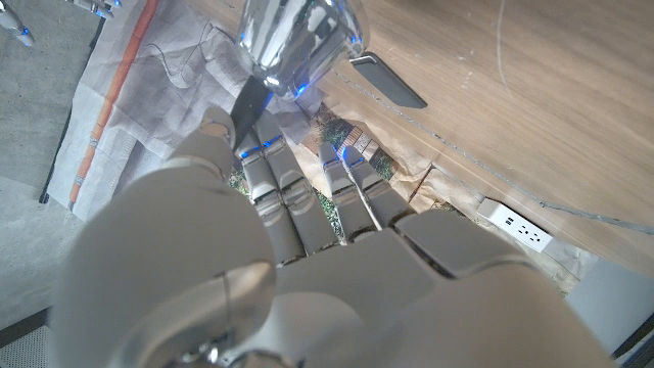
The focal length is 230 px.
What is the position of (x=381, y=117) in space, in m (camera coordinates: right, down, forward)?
(0.126, -0.141, 0.484)

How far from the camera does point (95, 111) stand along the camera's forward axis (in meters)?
0.791

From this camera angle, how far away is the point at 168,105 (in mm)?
741

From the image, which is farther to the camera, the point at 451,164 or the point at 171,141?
the point at 171,141

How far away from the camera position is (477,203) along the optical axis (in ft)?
2.036

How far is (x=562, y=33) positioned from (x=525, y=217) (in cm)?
57.7

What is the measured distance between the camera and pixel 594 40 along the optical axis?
0.096m

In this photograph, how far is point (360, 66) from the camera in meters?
0.269

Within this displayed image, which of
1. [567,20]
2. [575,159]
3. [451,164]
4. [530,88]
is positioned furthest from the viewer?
[451,164]

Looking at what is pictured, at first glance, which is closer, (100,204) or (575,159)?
(575,159)

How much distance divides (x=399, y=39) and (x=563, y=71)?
0.345ft

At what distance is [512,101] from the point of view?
0.550 ft

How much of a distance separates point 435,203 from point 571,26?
579 millimetres

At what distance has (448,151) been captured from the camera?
415 millimetres

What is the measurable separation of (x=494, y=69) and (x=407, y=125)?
10.92 inches

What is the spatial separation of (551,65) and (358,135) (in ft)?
1.725

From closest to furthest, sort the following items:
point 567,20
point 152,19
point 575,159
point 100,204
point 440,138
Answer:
1. point 567,20
2. point 575,159
3. point 440,138
4. point 152,19
5. point 100,204

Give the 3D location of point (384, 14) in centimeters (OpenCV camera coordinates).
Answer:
(4.5, -11.6, 16.5)

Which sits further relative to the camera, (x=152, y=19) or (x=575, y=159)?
(x=152, y=19)

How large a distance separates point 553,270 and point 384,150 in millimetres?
528

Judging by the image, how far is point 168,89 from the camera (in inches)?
29.00

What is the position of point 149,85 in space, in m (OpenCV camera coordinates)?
(-0.562, -0.312, 0.747)

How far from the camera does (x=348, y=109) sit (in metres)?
0.639
